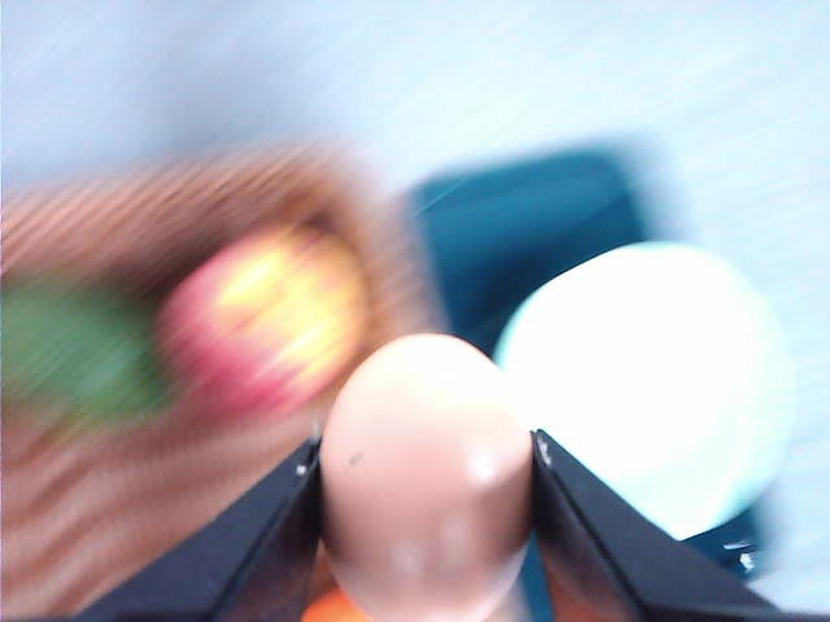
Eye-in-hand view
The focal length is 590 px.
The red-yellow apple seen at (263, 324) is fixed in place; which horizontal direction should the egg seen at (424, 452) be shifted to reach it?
left
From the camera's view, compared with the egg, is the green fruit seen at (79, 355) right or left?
left
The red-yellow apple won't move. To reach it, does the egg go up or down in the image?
up
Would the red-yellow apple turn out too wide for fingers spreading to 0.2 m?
No.
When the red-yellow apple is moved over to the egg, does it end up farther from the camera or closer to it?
closer
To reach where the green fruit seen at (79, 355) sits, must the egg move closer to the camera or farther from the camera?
farther
